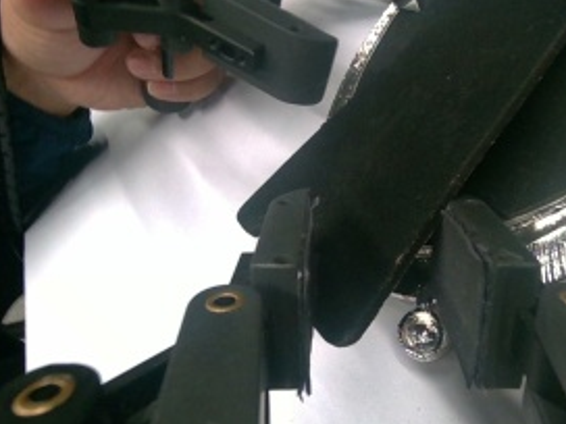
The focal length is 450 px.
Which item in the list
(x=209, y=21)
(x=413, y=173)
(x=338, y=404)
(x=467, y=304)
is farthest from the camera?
(x=209, y=21)

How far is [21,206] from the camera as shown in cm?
29.2

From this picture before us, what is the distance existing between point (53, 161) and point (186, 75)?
0.12 meters

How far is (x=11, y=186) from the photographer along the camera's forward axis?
27.9 cm

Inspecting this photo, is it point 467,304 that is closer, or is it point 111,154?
point 467,304

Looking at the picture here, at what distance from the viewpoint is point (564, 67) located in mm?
87

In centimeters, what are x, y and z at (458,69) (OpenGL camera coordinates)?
(4.0, 3.2, -9.7)

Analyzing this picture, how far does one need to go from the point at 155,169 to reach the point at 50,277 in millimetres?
75

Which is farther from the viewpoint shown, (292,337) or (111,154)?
(111,154)

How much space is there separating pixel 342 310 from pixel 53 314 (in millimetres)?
175

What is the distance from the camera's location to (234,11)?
137 mm

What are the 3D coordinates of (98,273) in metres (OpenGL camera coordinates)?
(-0.083, -0.028, -0.218)

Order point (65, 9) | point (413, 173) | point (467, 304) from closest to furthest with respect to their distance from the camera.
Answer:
point (467, 304)
point (413, 173)
point (65, 9)

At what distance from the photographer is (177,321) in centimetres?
16.9

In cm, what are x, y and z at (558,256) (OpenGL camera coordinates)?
(5.1, -0.8, -7.9)

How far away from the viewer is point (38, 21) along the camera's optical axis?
0.19 meters

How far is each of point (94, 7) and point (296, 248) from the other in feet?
0.39

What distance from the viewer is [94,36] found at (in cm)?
15.9

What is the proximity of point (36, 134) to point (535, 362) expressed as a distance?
0.28 metres

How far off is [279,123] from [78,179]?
0.506 ft

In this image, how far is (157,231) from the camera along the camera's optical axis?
209 millimetres

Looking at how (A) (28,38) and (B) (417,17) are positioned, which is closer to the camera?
(B) (417,17)

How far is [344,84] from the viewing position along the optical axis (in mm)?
162
